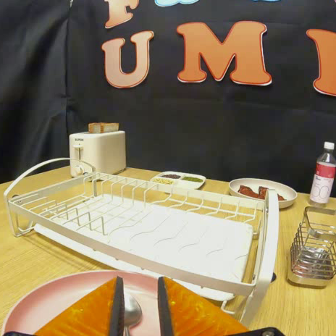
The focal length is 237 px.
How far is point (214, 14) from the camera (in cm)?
65.0
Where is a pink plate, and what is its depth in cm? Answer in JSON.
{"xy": [43, 308], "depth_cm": 19.8}
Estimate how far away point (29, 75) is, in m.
0.952
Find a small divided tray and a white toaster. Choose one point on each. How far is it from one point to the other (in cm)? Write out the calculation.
Small divided tray: at (178, 179), depth ≈ 70.8 cm
White toaster: at (98, 150), depth ≈ 68.4 cm
Difference in the image plane ≈ 25.8 cm
Depth difference = 70.8 - 68.4 = 2.4 cm
Total distance = sqrt(difference in the image plane^2 + depth difference^2) = sqrt(25.8^2 + 2.4^2) = 25.9 cm
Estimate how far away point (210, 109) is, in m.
0.792
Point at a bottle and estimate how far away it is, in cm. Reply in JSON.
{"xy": [323, 175], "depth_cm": 47.0}
